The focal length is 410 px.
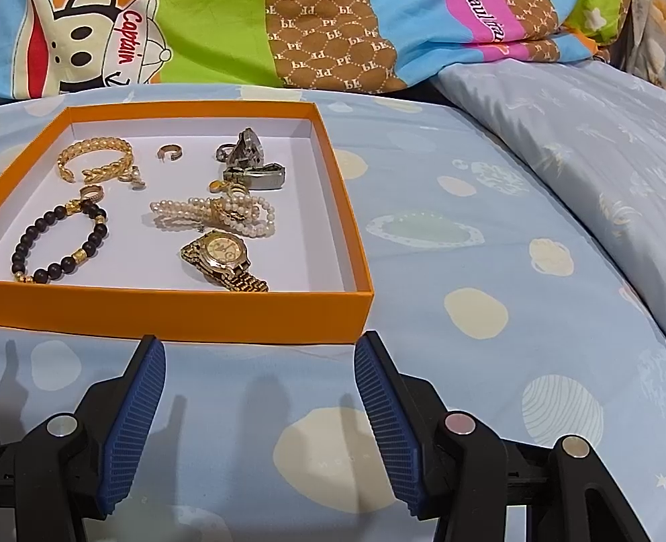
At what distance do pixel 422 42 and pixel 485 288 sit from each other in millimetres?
365

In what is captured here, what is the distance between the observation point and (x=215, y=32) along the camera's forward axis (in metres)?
0.431

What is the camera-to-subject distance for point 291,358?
0.171 metres

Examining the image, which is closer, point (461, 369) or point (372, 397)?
point (372, 397)

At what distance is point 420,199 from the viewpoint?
27.8 cm

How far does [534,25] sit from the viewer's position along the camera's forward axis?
1.759 feet

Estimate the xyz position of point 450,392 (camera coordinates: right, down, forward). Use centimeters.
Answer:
(5.1, 5.2, 16.8)

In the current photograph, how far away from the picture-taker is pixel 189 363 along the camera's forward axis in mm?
160

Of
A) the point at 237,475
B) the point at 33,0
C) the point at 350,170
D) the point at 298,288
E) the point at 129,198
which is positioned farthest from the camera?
the point at 33,0

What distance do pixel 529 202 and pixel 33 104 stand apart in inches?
19.01

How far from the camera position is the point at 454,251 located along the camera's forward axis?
239 millimetres

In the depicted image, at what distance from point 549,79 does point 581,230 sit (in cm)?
31.3

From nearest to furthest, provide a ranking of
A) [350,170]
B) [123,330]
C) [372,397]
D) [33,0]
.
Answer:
[372,397]
[123,330]
[350,170]
[33,0]

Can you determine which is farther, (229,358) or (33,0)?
(33,0)

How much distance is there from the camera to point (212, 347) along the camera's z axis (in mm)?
167

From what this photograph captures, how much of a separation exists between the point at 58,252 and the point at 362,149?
9.25 inches

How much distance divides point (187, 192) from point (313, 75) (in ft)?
0.874

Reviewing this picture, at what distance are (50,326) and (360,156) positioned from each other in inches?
9.69

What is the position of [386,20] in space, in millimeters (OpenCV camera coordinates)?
(81, -316, 464)

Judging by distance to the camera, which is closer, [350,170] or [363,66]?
[350,170]

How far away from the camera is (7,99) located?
1.243ft

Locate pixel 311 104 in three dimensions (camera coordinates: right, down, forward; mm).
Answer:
(-14, -130, 308)

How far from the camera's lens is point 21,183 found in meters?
0.211
